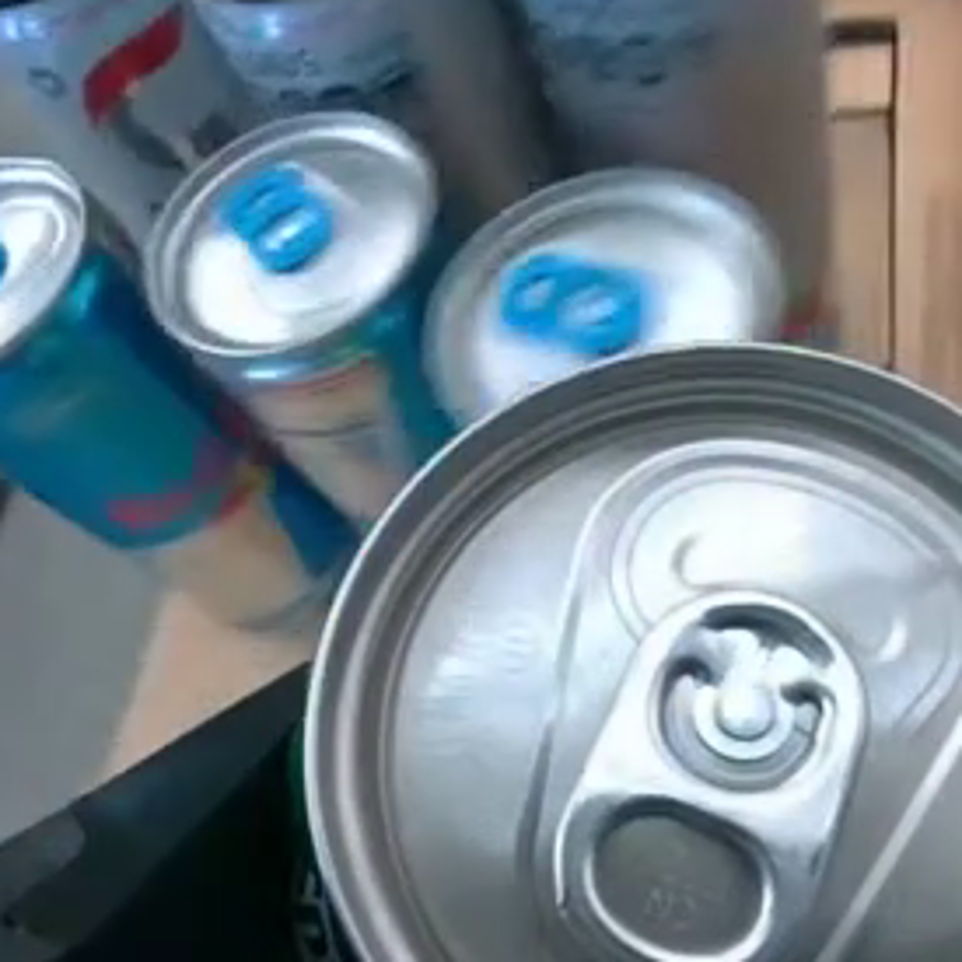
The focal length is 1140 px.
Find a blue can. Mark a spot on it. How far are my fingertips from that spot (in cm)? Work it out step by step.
Where the fingertips would meet: pixel (699, 716), depth ≈ 11.0 cm
Blue can: pixel (299, 232), depth ≈ 19.2 cm
Ahead = object depth - fingertip depth = 19.2 - 11.0 = 8.2 cm
Right of the fingertips ≈ -6.0 cm
Down from the fingertips ≈ -6.7 cm
Distance = √(ahead² + right² + down²) = √(8.2² + (-6.0)² + (-6.7)²) = 12.2 cm
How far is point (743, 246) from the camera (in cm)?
17.1
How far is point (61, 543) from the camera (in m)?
1.591
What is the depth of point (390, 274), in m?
0.184
